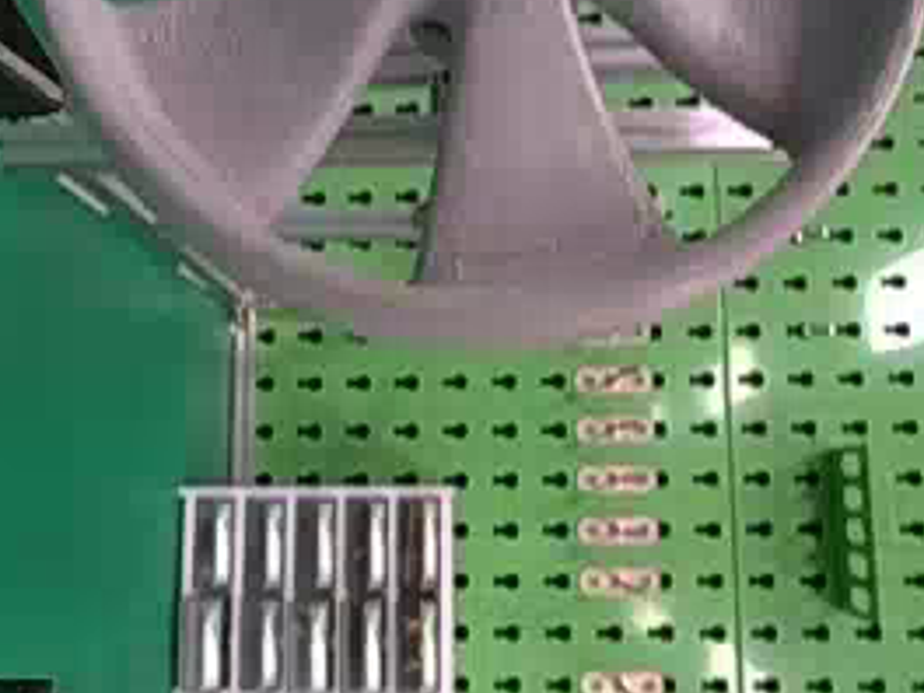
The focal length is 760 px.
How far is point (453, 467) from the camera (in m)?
0.766
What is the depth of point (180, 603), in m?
0.613
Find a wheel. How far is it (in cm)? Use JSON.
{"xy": [523, 313], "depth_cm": 21.6}
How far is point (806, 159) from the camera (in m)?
0.235
